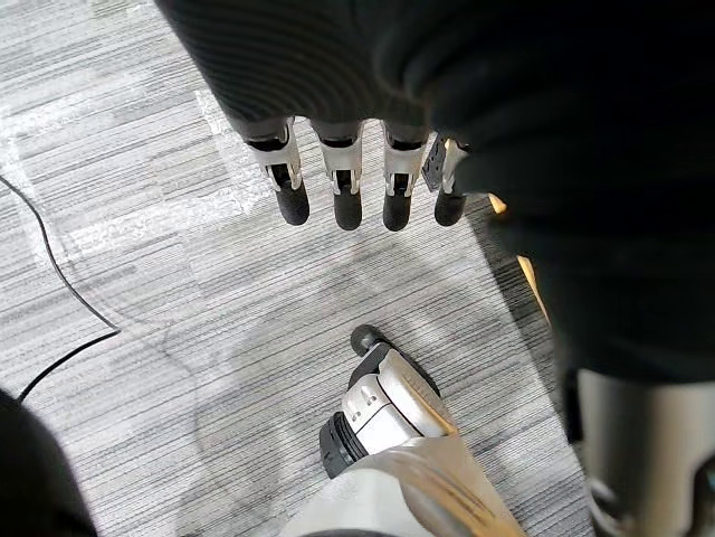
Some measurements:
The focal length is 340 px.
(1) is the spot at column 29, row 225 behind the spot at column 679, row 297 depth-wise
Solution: Yes.
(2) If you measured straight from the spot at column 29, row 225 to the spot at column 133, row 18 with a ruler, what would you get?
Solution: 17.9in.
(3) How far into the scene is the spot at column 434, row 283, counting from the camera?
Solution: 23.8in.
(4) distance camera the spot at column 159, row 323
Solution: 22.4in.
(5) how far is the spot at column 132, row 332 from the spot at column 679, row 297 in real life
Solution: 26.8in.
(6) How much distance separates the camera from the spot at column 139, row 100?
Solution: 25.2in.
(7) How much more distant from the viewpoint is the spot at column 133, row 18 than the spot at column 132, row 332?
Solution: 4.2in.
